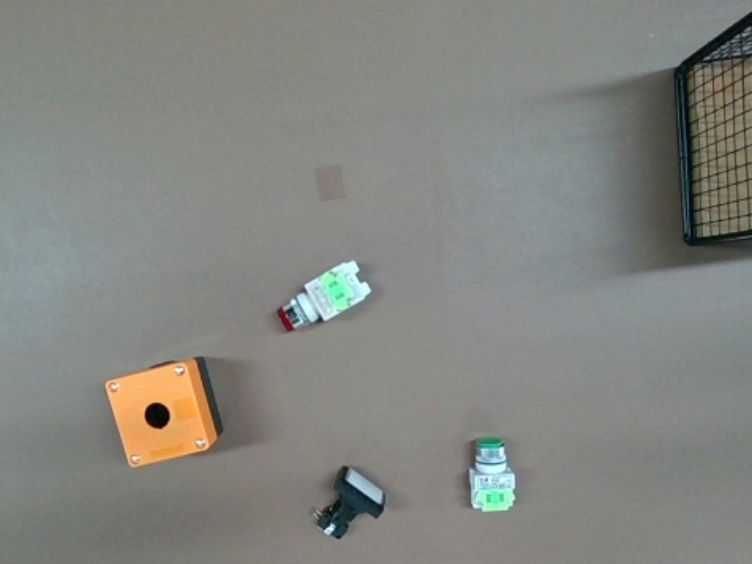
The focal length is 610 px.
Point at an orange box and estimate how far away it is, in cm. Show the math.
Location: (163, 403)
Edge pixels: (116, 425), (214, 399)
Size in the image = sqrt((214 - 116)^2 + (425 - 399)^2) = 101 px
Actual size ≈ 8.5 cm
Depth = focal length * actual size / size in the image = 610 * 8.5 / 101 = 51.3 cm
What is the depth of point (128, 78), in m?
0.537
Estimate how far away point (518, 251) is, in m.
0.559
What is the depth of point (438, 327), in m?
0.567
